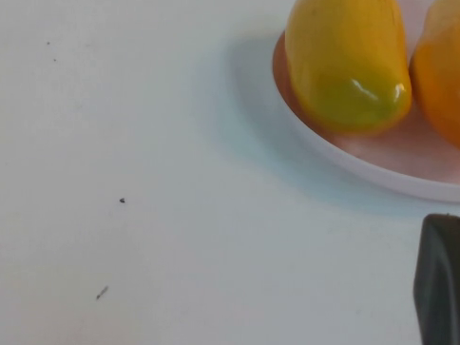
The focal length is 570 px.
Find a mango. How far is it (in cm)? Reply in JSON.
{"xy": [345, 32], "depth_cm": 28.6}
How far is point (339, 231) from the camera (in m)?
0.266
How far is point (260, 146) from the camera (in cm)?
31.0
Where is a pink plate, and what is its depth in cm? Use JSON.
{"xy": [408, 161], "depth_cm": 29.4}
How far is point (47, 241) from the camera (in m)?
0.270
